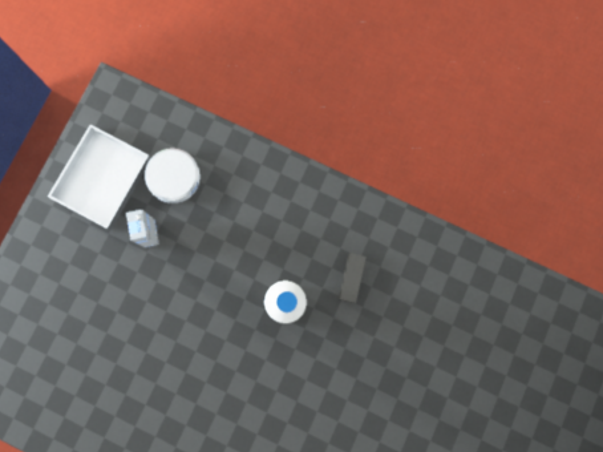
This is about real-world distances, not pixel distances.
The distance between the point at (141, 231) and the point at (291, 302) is 0.237 m.
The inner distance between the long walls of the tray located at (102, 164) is 0.103 m.
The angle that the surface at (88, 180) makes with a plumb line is 90 deg.
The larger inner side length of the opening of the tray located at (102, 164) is 0.127 m.
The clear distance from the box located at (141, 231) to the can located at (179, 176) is 0.033 m.
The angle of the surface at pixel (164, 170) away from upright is 90 deg.
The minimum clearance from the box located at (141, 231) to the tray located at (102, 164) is 0.037 m.
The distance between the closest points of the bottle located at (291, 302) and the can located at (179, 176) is 0.196 m.
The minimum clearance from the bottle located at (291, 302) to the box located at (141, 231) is 0.190 m.
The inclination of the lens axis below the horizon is 83 deg.
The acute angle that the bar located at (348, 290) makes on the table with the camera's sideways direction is 76 deg.
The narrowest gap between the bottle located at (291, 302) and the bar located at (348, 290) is 0.057 m.
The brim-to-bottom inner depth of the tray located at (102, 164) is 0.030 m.
